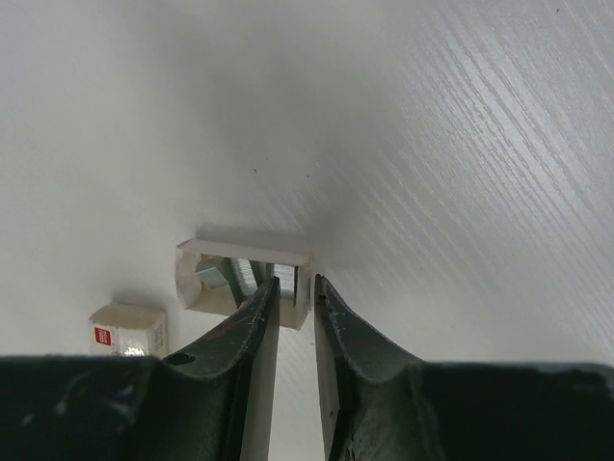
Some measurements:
**Question:** Estimate the camera's range to the surface at (x=275, y=176). Measure in inches. Reply in plain English.
**Answer:** The camera sees the surface at (x=275, y=176) at a depth of 5.9 inches.

**Question:** I'm wondering how far the small open white staple tray at (x=212, y=261) is from the surface at (x=206, y=23). Measure in inches. Reply in plain English.
**Answer:** The direct distance between the surface at (x=206, y=23) and the small open white staple tray at (x=212, y=261) works out to 3.6 inches.

**Question:** Find the distance between the surface at (x=592, y=313) and the camera. Measure in inches. Reply in plain English.
**Answer:** Measured from the camera, the surface at (x=592, y=313) is 5.6 inches away.

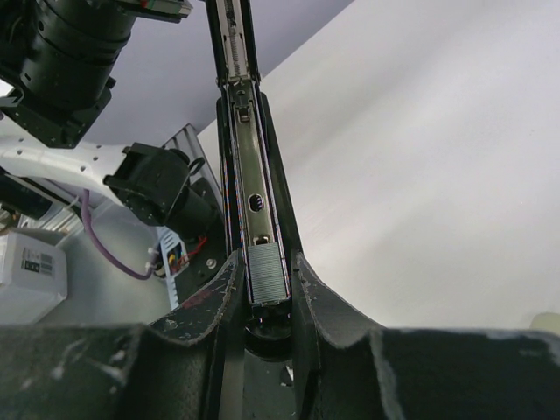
**Question:** Estimate the camera's range to the channel at (x=248, y=167). Measure in inches. Reply in plain English.
**Answer:** The camera sees the channel at (x=248, y=167) at a depth of 5.9 inches.

**Question:** I'm wondering how far the surface at (x=530, y=68) is from the channel at (x=248, y=167). Measure in inches. Reply in plain English.
**Answer:** The direct distance between the channel at (x=248, y=167) and the surface at (x=530, y=68) works out to 14.9 inches.

**Question:** Find the distance between the surface at (x=408, y=215) and the camera. Measure in inches. Reply in plain English.
**Answer:** Measured from the camera, the surface at (x=408, y=215) is 13.7 inches away.

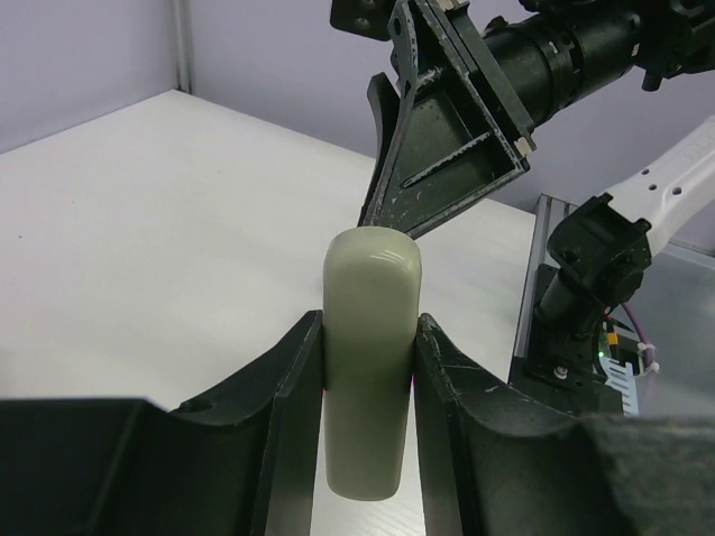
**Question:** Estimate the camera's range to the short cream-coloured bar at (x=369, y=369). Measure in inches. Reply in plain English.
**Answer:** The camera sees the short cream-coloured bar at (x=369, y=369) at a depth of 5.1 inches.

**Question:** I'm wondering how far the surface at (x=676, y=177) is from the short cream-coloured bar at (x=369, y=369). Measure in inches. Reply in plain English.
**Answer:** The direct distance between the short cream-coloured bar at (x=369, y=369) and the surface at (x=676, y=177) works out to 16.1 inches.

**Question:** Find the distance between the surface at (x=376, y=179) and the camera. Measure in inches. Reply in plain English.
**Answer:** Measured from the camera, the surface at (x=376, y=179) is 10.3 inches away.

